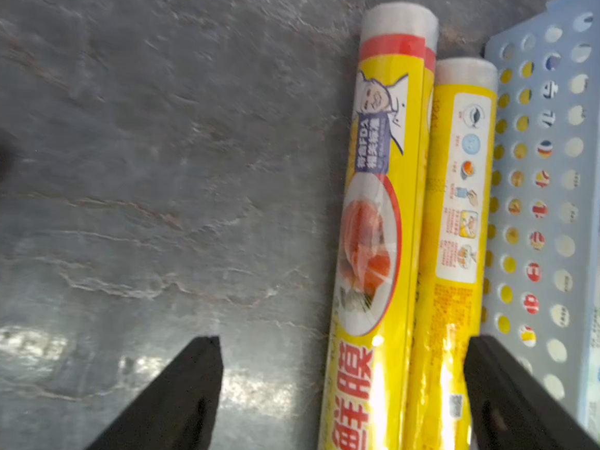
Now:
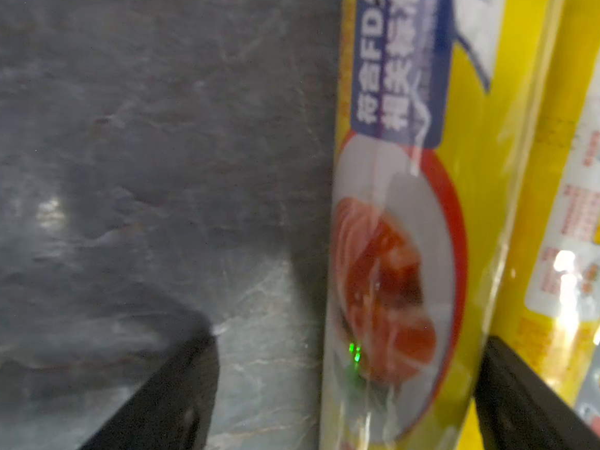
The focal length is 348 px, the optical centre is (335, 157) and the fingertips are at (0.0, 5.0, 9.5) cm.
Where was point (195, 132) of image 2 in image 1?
[282, 177]
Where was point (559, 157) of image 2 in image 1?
[440, 196]
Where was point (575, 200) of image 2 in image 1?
[449, 215]
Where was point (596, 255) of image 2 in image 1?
[463, 243]
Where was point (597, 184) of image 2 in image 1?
[456, 207]
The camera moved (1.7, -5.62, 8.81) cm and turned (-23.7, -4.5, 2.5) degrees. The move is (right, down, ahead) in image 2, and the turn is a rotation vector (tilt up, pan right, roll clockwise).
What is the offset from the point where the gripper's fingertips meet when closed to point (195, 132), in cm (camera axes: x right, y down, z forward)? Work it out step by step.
Match in image 1: (282, 177)
Lens distortion: small
With the camera's turn undone = (282, 177) rotated by (23.7, 4.5, -2.5) degrees = (305, 30)
Shift in x = 305 - 195 = 110 px
Pixels from centre = 305 - 335 = -30 px
Depth = (focal length · move right - pixels from centre · move ahead) / shift = (348 · 1.7 - (-30) · 8.81) / 110 = (591.6 - (-264.3)) / 110 = 855.9 / 110 = 7.8 cm
Right of the camera = (x - centre x) · depth / focal length = (195 - 335) · 7.8 / 348 = -3.1 cm
Down from the camera = (y - centre y) · depth / focal length = (132 - 157) · 7.8 / 348 = -0.6 cm
From the fingertips = (right, down, depth) - fingertips = (-3.1, -0.6, 7.8) - (0.0, 5.0, 9.5) = (-3.1, -5.6, -1.7) cm
If I closed now, would that point be between the fingertips? no
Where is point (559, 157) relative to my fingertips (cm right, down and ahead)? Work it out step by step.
Match in image 1: (440, 196)
Lens distortion: small
With the camera's turn undone = (440, 196) rotated by (23.7, 4.5, -2.5) degrees = (475, 42)
Shift in y = 42 - 157 = -115 px
Pixels from centre = 42 - 157 = -115 px
Depth = (focal length · move down - pixels from centre · move ahead) / shift = (348 · (-5.62) - (-115) · 8.81) / (-115) = (-1955.76 - (-1013.15)) / (-115) = -942.61 / (-115) = 8.2 cm
Right of the camera = (x - centre x) · depth / focal length = (559 - 335) · 8.2 / 348 = 5.3 cm
Down from the camera = (y - centre y) · depth / focal length = (157 - 157) · 8.2 / 348 = 0.0 cm
From the fingertips = (right, down, depth) - fingertips = (5.3, 0.0, 8.2) - (0.0, 5.0, 9.5) = (5.3, -5.0, -1.3) cm
If I closed now, would that point be between the fingertips? no
